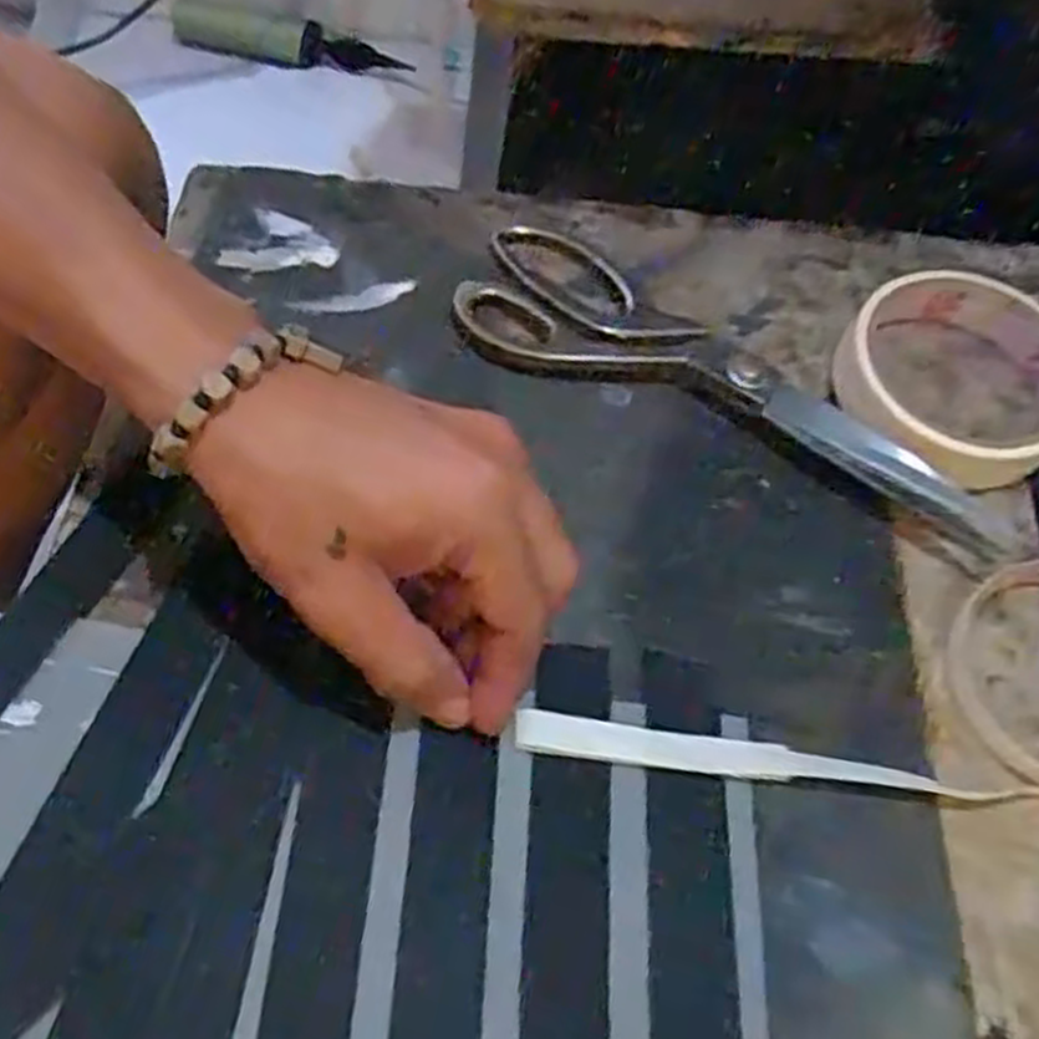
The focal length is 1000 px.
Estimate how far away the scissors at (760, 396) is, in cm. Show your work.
Edge pixels: (448, 312), (1023, 553)
Actual span across the line of sight ~ 25.5 cm
Span in pixels = sqrt((1023 - 448)**2 + (553 - 312)**2) = 623 px
Distance = focal length * actual span / span in pixels = 1000 * 25.5 / 623 = 40.9 cm
